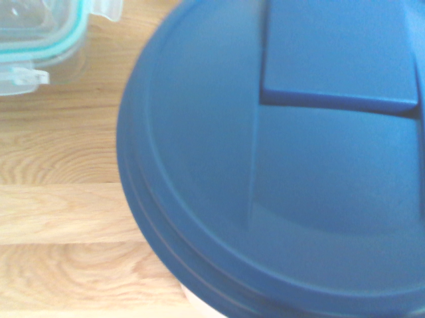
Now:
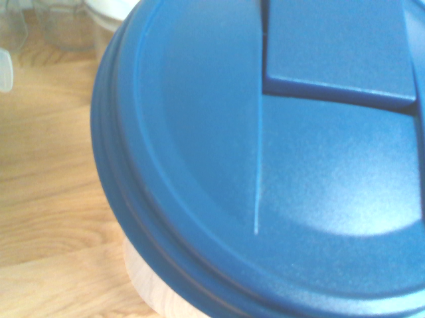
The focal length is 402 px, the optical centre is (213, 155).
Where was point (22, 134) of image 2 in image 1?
[125, 64]
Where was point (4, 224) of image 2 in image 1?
[99, 144]
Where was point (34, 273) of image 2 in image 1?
[118, 192]
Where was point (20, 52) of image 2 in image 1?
out of view
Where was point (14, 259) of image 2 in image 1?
[104, 176]
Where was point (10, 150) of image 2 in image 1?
[113, 77]
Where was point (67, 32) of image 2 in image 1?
out of view
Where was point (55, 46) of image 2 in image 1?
out of view
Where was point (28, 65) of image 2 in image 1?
out of view
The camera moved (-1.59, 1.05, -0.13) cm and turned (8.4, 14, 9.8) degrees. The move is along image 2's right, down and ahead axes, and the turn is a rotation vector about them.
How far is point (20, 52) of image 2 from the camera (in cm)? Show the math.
Match in image 1: out of view, so can't triangulate
Depth ≈ 44.8 cm
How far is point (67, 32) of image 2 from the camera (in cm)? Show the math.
Match in image 1: out of view, so can't triangulate
Depth ≈ 44.4 cm
